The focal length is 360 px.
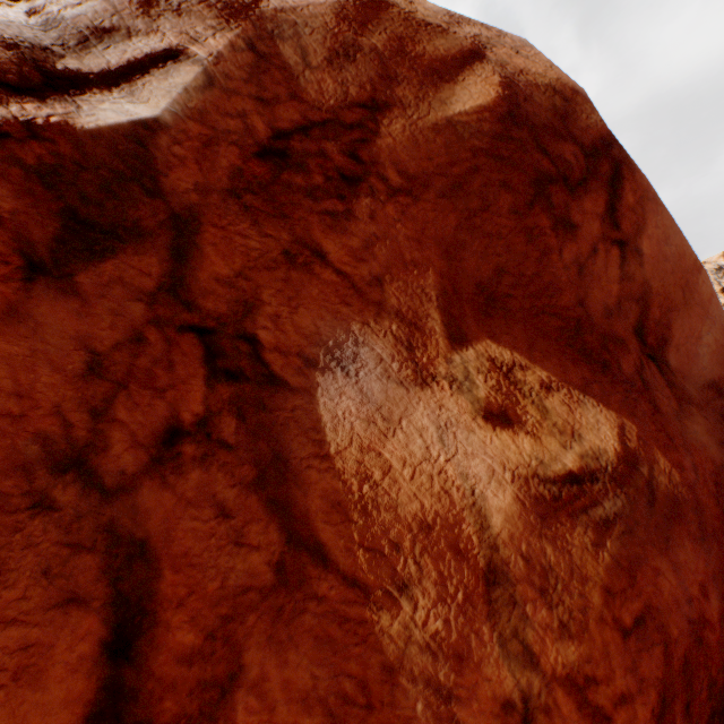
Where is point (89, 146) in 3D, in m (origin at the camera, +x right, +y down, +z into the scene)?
(-2.00, -1.59, 2.67)

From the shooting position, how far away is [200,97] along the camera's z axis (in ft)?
10.9

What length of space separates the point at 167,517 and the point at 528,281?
4046mm

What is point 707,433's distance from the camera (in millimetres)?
4516

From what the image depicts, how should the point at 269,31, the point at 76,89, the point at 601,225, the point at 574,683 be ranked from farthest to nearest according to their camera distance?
the point at 601,225 > the point at 269,31 > the point at 76,89 > the point at 574,683

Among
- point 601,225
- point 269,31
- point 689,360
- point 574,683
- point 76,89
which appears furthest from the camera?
point 689,360

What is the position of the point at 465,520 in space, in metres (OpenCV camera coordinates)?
(0.79, 1.21, 2.75)

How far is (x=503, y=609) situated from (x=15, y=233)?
4091 mm

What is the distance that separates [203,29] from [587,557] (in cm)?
610

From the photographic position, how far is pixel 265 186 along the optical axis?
3.36 meters

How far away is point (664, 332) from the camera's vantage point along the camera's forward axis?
192 inches

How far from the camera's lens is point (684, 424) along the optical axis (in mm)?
4293

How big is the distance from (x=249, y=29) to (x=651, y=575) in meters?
6.54

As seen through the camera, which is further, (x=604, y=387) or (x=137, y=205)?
(x=604, y=387)

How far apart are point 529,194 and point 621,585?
3965mm

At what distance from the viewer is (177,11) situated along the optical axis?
3750 mm

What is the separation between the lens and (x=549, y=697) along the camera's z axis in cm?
252

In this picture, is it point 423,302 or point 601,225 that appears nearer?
point 423,302

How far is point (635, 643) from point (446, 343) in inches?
114

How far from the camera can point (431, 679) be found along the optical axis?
236 centimetres

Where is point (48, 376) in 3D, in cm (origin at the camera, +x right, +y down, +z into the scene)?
(-181, 8, 209)

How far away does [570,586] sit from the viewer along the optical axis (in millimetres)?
2832

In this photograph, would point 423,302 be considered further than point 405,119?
No
